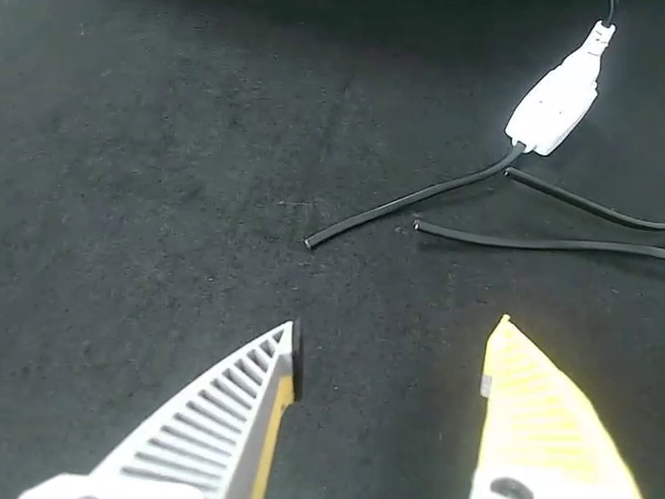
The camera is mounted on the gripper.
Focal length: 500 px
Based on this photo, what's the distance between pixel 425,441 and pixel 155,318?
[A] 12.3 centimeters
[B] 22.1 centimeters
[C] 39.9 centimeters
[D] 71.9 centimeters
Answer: A
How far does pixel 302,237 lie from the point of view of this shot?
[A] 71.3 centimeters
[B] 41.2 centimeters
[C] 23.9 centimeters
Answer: C
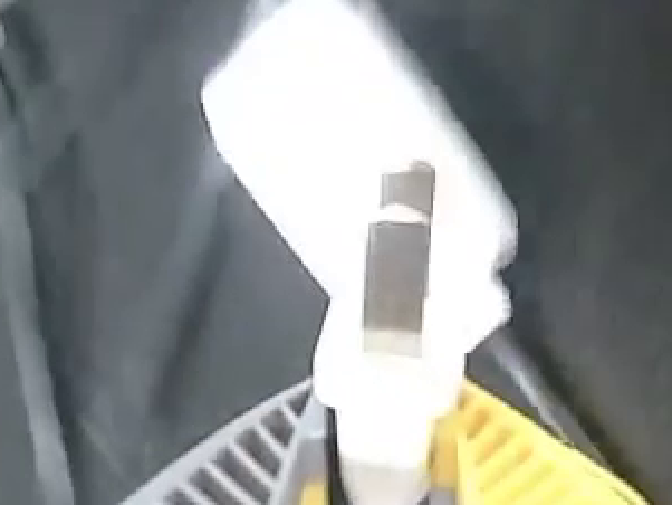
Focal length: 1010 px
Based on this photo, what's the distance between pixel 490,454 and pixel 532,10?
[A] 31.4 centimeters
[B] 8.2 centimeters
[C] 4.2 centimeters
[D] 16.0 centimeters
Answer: B
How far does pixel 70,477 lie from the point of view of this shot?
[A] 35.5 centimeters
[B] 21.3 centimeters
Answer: B
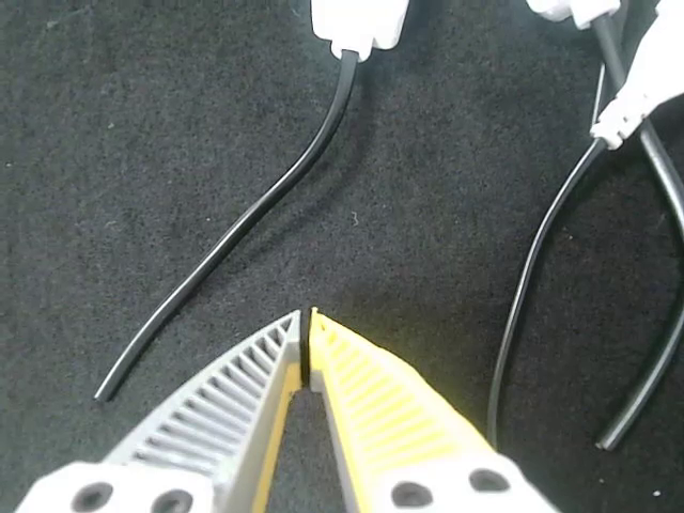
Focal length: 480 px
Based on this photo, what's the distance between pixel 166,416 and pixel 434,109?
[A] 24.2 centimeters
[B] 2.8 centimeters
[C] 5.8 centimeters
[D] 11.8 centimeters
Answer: D
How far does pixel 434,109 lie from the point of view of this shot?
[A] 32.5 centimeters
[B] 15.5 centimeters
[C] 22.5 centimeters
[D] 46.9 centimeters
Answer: B
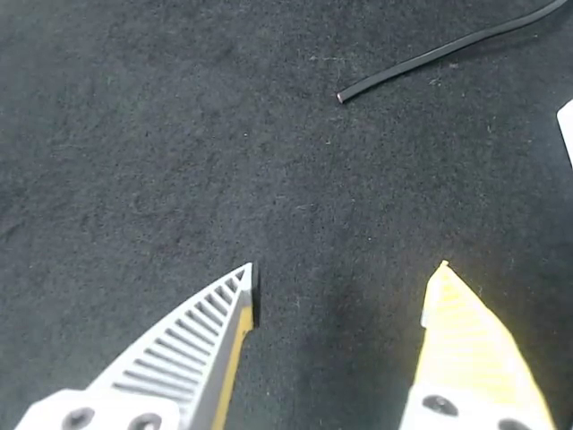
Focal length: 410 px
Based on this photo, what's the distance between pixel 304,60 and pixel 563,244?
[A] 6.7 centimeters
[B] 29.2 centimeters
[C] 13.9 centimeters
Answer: C
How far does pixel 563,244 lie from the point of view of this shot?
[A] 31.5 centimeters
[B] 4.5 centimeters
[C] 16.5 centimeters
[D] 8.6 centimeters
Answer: C
